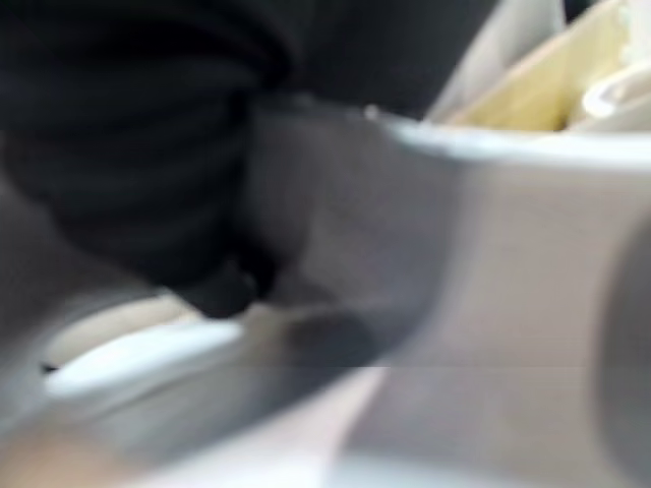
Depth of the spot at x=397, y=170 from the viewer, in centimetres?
7.2 cm
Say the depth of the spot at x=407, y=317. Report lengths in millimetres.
79 mm
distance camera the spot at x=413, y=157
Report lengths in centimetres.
7.1 cm
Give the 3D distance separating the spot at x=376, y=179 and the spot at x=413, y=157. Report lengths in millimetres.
9 mm
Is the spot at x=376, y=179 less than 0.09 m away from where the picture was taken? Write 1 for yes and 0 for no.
1
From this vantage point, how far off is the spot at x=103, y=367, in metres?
0.098 m
